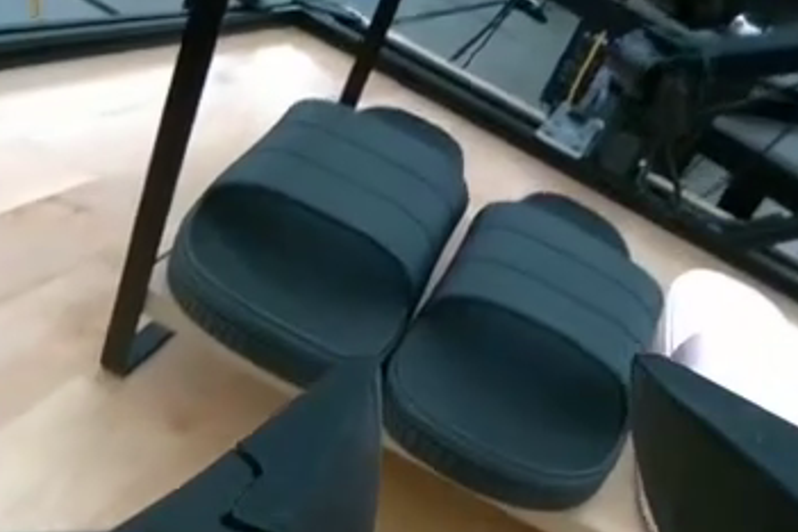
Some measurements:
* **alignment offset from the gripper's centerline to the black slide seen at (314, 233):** Left: 5.9 centimetres / down: 3.4 centimetres
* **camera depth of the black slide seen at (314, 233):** 28.2 centimetres
